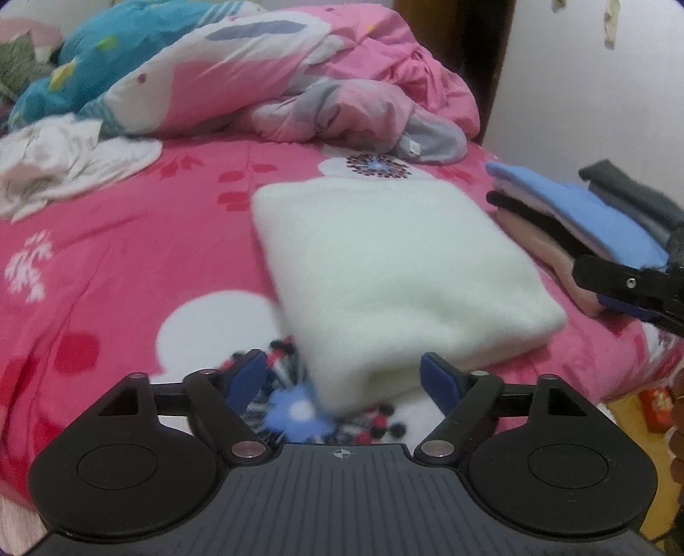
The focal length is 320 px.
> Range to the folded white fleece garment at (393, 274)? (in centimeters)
20.9 centimeters.
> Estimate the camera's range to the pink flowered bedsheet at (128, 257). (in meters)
0.272 meters.
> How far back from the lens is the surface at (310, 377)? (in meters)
0.188 meters.
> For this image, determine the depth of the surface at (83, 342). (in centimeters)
18.3 centimeters.
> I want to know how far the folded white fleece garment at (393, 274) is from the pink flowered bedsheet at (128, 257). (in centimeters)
25.8 centimeters.
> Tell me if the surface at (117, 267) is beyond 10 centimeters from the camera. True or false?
True.
